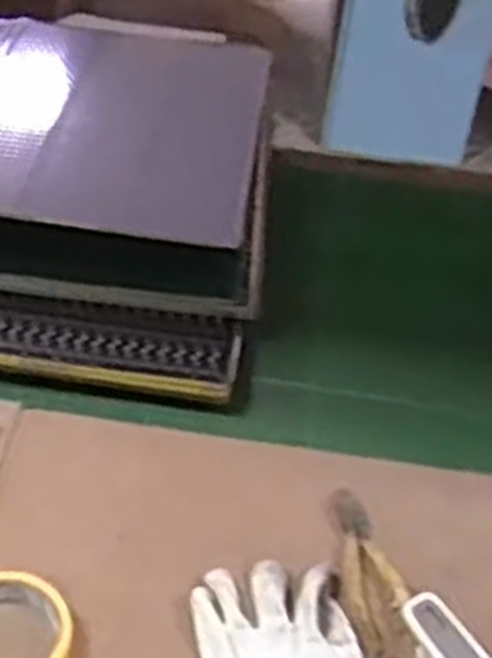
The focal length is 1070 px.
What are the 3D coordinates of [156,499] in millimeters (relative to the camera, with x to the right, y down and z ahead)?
(-70, 133, 836)

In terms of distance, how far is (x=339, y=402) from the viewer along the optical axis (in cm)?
102.0

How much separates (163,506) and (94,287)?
0.302 m

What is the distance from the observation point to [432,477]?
865 mm

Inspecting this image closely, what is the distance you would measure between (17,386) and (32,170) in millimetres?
297

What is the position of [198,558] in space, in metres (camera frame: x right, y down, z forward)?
(-0.035, 0.169, 0.794)

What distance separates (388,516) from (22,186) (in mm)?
555

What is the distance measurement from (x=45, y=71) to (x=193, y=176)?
0.303m

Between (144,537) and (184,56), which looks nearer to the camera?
(144,537)

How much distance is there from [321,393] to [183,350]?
5.58 inches

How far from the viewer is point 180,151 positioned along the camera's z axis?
118.8 centimetres

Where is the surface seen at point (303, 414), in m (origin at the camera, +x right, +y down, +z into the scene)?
(0.053, 0.080, 1.006)

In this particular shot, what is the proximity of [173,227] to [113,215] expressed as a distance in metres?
0.071

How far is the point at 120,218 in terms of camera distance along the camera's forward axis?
110.9 centimetres

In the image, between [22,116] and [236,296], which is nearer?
[236,296]

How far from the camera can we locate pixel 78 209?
111.9cm

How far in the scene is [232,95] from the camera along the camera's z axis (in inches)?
50.08

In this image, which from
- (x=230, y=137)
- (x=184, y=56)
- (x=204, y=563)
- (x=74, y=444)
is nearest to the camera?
(x=204, y=563)

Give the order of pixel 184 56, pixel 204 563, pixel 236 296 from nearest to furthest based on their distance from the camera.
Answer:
1. pixel 204 563
2. pixel 236 296
3. pixel 184 56

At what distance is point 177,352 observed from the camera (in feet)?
3.220

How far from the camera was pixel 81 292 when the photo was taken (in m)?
1.053

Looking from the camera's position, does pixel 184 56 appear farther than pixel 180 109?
Yes

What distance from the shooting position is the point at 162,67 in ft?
4.447
